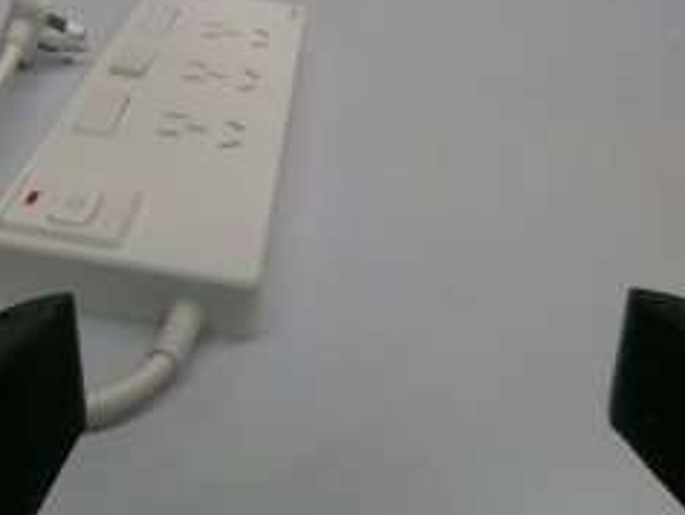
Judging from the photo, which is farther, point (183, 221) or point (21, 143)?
point (21, 143)

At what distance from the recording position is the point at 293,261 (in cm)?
23.2

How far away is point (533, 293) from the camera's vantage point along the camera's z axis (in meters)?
0.246

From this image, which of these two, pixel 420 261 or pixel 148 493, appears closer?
pixel 148 493

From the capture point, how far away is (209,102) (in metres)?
0.253

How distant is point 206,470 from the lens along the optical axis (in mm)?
165

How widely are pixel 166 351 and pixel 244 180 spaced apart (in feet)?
0.233

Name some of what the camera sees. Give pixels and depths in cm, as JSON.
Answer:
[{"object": "plug", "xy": [36, 10], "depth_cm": 27.2}]

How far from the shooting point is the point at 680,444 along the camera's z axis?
0.088 meters

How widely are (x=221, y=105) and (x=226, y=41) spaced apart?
0.058 meters

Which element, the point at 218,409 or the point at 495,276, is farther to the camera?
the point at 495,276

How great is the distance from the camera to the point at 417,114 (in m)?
0.332

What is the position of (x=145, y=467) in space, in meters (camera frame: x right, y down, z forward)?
(-0.053, 0.056, 0.161)

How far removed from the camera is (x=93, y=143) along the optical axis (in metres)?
0.218

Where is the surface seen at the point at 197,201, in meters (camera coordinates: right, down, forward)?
(-0.049, -0.019, 0.208)

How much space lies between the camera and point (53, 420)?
0.082 m

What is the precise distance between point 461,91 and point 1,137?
0.778 feet

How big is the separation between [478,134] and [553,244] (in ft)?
0.270
